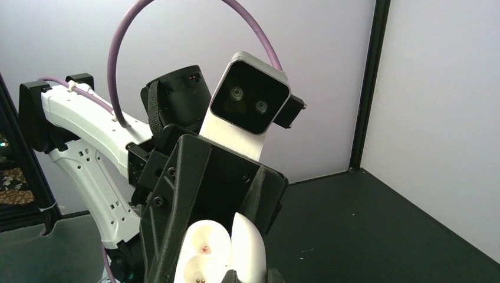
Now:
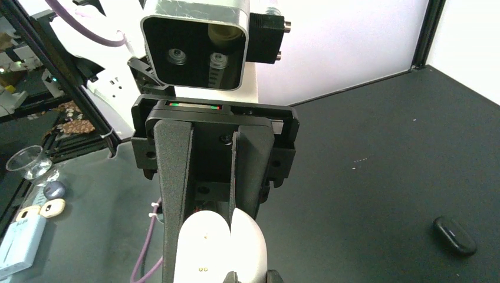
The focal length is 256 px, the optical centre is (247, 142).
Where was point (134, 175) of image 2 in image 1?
[67, 257]
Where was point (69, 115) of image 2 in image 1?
[6, 184]
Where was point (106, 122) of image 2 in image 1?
[51, 194]
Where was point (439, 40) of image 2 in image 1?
[368, 149]
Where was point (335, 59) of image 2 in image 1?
[286, 155]
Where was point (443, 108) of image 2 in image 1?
[376, 205]
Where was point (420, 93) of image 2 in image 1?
[357, 191]
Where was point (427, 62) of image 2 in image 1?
[361, 166]
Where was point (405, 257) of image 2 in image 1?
out of view
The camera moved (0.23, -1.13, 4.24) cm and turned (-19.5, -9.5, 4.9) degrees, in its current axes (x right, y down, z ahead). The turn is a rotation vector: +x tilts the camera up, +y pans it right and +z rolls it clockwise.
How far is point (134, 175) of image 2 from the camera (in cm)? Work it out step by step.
In image 1: (67, 257)
Lens distortion: small
Without the rotation = (67, 257) rotated by (19.5, 9.5, -4.9) degrees = (142, 168)
Shift in x = 142 - 134 = 8 px, too small to triangulate
Estimated depth ≈ 68.3 cm
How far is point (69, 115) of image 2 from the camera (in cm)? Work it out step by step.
In image 1: (6, 184)
Lens distortion: small
Without the rotation = (6, 184) rotated by (19.5, 9.5, -4.9) degrees = (78, 112)
Shift in x = 78 - 69 = 9 px, too small to triangulate
Estimated depth ≈ 94.9 cm
